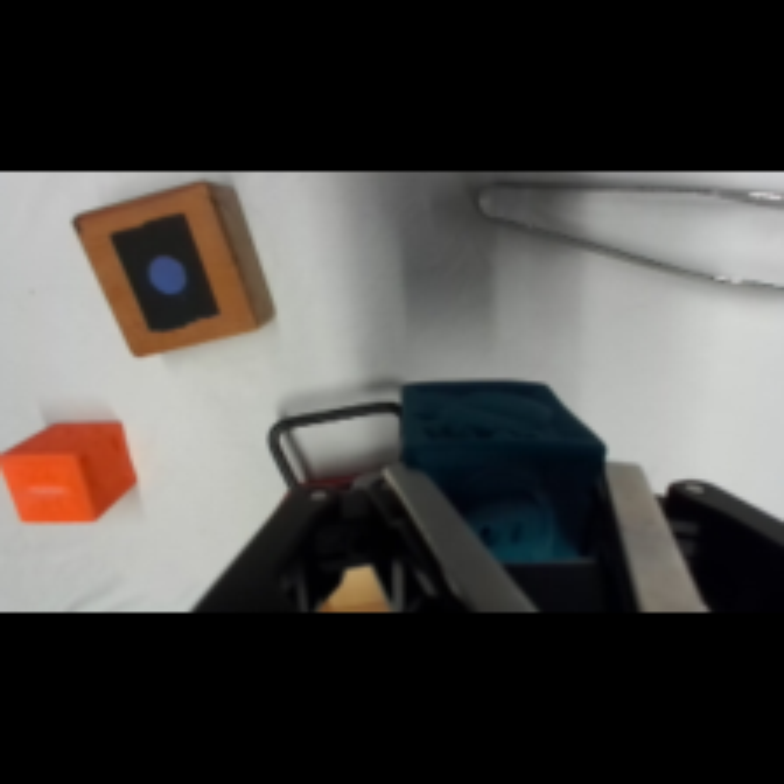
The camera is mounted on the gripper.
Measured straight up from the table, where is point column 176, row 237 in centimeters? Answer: 3.7 centimetres.
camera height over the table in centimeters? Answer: 29.6 centimetres.
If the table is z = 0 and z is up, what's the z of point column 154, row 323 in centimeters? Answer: 3.6 centimetres.
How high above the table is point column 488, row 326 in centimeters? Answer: 0.0 centimetres.
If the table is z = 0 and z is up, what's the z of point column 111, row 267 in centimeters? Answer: 3.7 centimetres.
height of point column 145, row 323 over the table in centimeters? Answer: 3.6 centimetres.
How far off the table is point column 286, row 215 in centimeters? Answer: 0.0 centimetres.
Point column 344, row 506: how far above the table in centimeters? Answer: 20.2 centimetres.
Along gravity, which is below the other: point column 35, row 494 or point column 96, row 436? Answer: Point column 96, row 436.
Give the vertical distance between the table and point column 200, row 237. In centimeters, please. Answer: 3.6 centimetres.
